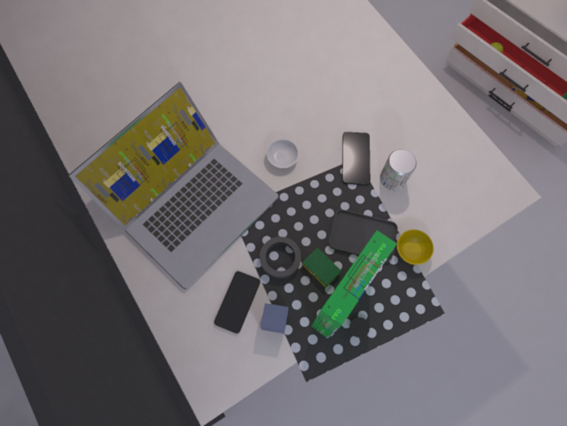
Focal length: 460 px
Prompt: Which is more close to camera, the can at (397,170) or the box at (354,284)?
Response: the box

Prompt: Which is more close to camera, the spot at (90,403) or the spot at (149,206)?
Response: the spot at (90,403)

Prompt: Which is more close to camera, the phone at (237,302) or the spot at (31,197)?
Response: the spot at (31,197)

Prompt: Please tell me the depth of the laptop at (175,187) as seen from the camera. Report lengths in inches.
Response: 49.5 inches

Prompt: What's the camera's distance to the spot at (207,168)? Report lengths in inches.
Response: 50.2 inches

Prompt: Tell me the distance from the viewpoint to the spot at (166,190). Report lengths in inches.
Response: 49.3 inches

